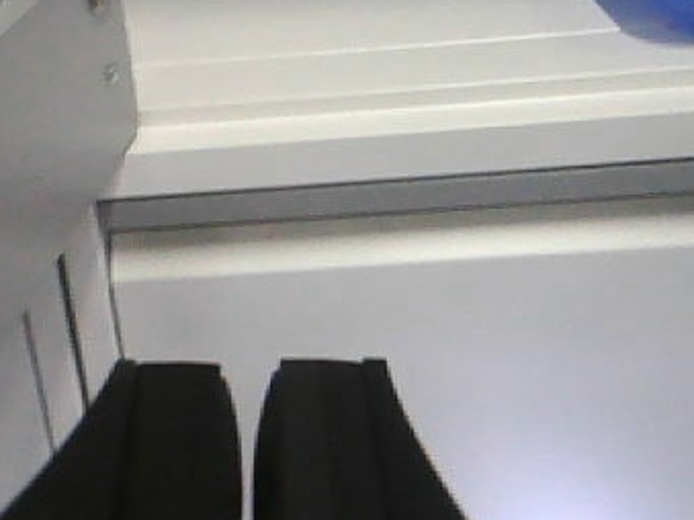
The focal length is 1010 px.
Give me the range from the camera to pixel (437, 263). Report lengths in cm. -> 50.4
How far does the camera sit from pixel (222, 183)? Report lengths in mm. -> 473
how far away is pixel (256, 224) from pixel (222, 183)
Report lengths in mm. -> 35
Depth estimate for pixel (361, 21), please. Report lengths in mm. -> 577
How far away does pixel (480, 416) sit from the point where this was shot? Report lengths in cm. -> 55.2
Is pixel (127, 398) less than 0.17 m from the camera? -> yep
